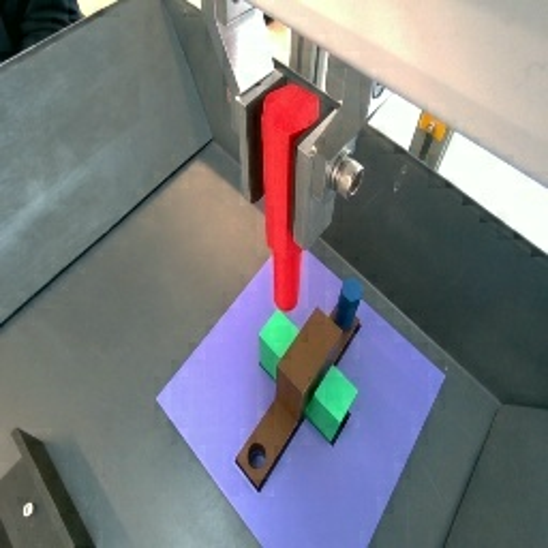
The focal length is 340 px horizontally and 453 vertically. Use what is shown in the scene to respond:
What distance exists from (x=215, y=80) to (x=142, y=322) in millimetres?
304

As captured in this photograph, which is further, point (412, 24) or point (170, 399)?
point (170, 399)

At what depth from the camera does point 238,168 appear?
1.899ft

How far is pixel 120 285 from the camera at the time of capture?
48.2cm

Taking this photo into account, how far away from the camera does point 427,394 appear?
14.35 inches

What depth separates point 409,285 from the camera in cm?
44.1

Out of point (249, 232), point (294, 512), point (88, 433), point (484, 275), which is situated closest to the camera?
point (294, 512)

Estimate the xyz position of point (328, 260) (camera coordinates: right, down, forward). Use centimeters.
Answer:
(9.2, -1.6, 50.7)

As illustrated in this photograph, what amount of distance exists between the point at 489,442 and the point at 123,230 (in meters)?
0.543

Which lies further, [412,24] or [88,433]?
[88,433]

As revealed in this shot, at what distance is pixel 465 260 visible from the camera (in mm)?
370

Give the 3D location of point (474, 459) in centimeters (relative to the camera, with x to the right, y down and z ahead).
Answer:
(24.3, 16.4, 39.0)

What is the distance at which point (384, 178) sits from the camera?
40.1cm

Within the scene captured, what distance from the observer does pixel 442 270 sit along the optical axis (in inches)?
15.61

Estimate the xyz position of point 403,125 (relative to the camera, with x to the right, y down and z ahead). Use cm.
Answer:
(26.6, -21.9, 65.1)

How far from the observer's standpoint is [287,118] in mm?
118

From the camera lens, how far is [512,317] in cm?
35.8

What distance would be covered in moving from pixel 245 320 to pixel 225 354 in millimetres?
39

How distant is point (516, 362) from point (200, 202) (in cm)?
46.0

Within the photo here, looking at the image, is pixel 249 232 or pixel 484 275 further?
pixel 249 232

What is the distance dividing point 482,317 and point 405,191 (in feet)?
0.465

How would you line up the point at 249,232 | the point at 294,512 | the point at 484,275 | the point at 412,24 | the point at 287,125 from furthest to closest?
the point at 249,232 > the point at 484,275 > the point at 294,512 > the point at 287,125 > the point at 412,24

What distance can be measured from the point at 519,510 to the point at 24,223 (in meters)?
0.639
